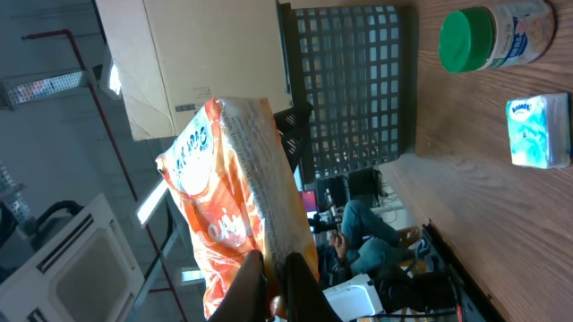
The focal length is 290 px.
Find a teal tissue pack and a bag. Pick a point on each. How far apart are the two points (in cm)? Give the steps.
Teal tissue pack: at (538, 113), depth ~ 28.7 cm
Bag: at (224, 168), depth ~ 8.5 cm
Gap in the image plane ~ 27.5 cm
Depth gap = 28.7 - 8.5 = 20.2 cm
Straight-line distance = sqrt(gap in the image plane**2 + depth gap**2) = sqrt(27.5**2 + 20.2**2) = 34.1 cm
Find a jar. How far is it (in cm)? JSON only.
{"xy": [496, 36], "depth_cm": 28.7}
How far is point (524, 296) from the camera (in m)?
0.381
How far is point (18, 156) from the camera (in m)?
2.761
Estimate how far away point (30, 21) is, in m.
2.590
